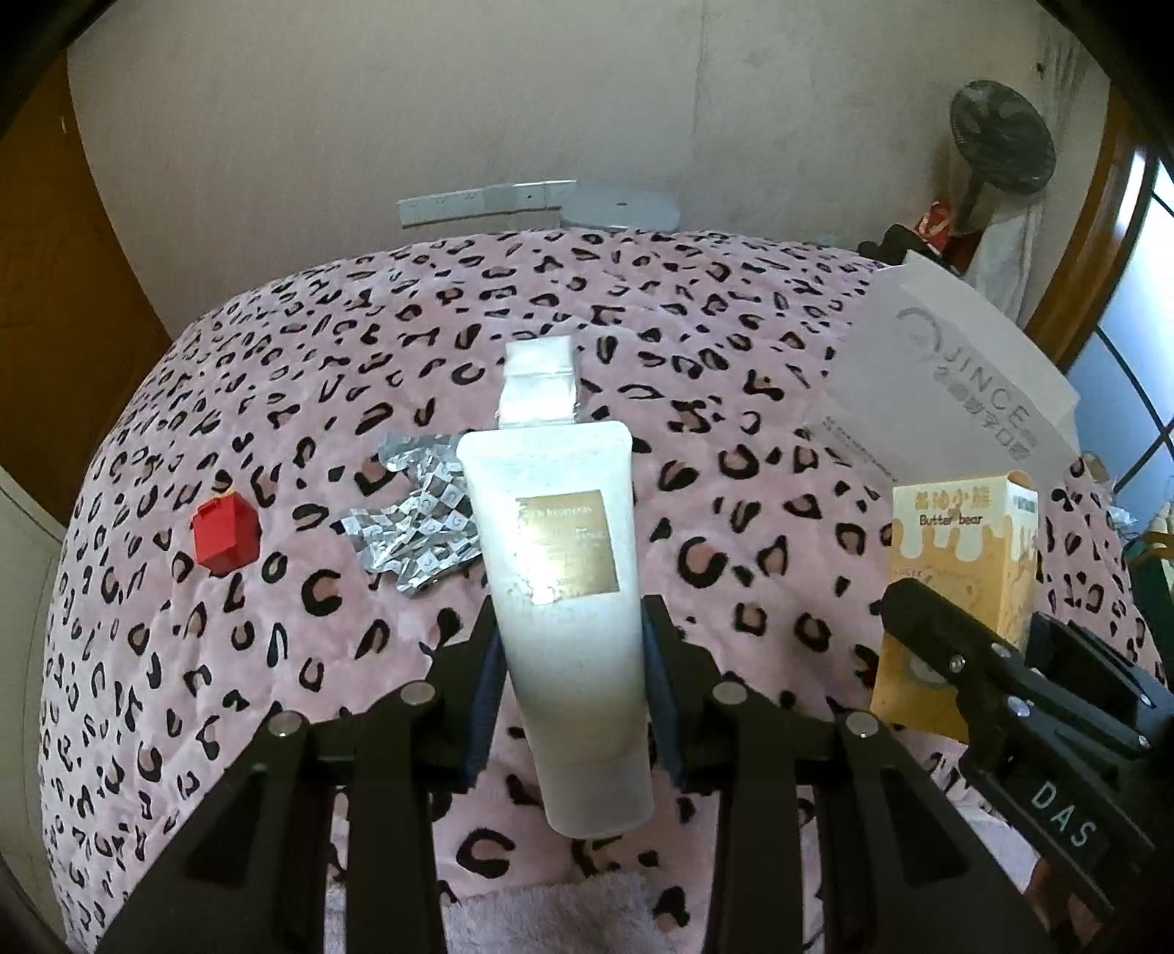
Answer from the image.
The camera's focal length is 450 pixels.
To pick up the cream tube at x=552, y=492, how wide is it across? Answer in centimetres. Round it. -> 3 centimetres
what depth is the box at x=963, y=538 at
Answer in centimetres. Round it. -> 10 centimetres
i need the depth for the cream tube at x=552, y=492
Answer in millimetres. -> 106 millimetres
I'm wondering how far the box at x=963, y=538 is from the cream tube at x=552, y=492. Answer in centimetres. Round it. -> 12 centimetres
